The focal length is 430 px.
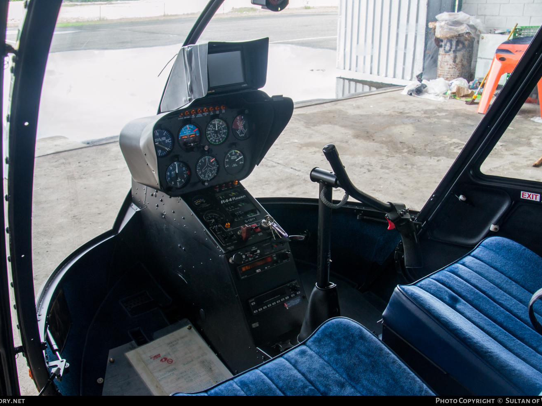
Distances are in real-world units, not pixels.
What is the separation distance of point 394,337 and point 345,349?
25cm

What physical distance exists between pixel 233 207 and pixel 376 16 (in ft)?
22.4

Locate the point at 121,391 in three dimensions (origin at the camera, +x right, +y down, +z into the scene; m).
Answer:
(-0.61, 0.77, 1.75)

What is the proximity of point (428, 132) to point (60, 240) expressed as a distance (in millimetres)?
4326

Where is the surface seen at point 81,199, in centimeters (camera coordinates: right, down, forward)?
(-174, -3, 391)

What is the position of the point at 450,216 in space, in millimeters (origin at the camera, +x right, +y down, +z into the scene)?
(826, 62, 1979)

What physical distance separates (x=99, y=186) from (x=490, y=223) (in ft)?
11.5

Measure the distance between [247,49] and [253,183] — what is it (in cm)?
260

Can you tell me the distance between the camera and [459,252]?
1.96m

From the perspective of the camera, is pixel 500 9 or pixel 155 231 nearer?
pixel 155 231

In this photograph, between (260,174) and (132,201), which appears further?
(260,174)

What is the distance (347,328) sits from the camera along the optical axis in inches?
49.0

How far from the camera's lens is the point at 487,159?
2.04m

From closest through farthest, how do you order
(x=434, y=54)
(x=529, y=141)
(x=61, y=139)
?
(x=529, y=141) → (x=61, y=139) → (x=434, y=54)

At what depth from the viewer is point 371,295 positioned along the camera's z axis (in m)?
2.23

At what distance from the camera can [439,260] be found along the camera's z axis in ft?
6.63

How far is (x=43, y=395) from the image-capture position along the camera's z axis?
1.29 m

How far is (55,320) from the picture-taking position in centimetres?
164

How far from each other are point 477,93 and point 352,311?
535 cm

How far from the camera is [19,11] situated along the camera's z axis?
88 centimetres

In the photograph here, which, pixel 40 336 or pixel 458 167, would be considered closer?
pixel 40 336

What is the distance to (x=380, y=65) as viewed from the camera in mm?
7876

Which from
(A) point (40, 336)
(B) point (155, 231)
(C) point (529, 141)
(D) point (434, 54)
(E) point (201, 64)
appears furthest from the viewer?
(D) point (434, 54)
